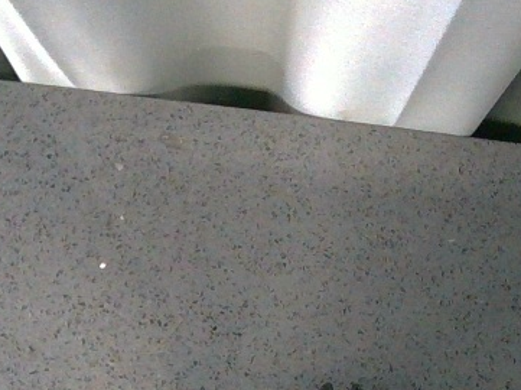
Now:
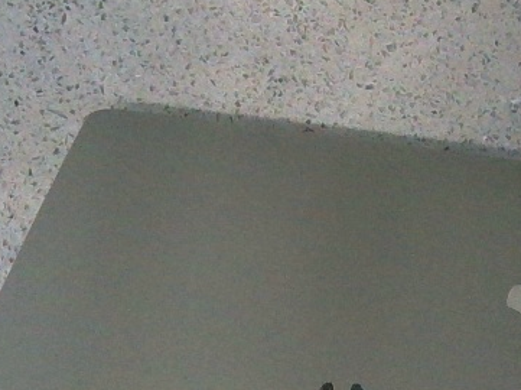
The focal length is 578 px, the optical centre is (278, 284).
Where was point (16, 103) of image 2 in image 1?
out of view
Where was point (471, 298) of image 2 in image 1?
out of view
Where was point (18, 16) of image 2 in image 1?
out of view
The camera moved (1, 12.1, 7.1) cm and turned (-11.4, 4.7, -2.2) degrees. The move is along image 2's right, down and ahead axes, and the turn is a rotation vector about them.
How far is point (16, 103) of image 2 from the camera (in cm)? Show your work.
Match in image 1: out of view, so can't triangulate
Depth by eye ≈ 22.7 cm
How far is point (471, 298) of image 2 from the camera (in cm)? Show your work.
Match in image 1: out of view, so can't triangulate
Depth by eye ≈ 22.8 cm
